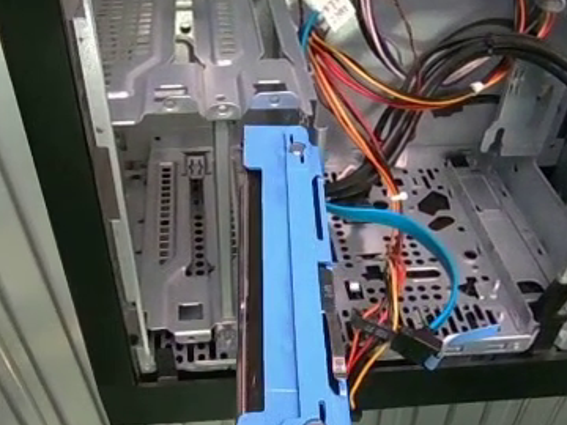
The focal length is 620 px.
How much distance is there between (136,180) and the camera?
1.324 feet

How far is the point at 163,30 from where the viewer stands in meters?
0.273

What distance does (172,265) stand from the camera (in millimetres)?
322

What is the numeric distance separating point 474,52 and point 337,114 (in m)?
0.078

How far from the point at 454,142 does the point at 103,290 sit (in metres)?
0.278

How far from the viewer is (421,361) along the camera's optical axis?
0.771 ft

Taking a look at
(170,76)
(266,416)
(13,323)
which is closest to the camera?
(266,416)

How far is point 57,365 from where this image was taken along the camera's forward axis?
543 mm

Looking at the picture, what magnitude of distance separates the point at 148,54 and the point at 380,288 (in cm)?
17.4

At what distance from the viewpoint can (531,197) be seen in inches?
15.15

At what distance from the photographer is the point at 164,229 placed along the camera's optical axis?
346 mm

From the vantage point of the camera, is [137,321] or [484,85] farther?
[484,85]

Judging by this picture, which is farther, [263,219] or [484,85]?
[484,85]

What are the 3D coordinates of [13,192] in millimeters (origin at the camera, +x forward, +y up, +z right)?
(421, 14, -186)

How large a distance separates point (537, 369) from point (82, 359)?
0.389 metres

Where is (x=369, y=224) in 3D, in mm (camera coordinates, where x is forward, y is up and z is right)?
(386, -8, 52)

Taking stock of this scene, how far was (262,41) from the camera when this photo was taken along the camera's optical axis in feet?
0.880

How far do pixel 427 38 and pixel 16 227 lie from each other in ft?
1.000

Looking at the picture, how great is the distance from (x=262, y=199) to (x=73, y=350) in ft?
1.375

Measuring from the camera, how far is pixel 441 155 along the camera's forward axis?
43.8 cm

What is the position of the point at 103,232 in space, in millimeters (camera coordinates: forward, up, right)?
(227, -7, -67)

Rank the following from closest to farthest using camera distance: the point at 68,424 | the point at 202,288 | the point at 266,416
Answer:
the point at 266,416
the point at 202,288
the point at 68,424

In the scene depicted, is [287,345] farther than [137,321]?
No
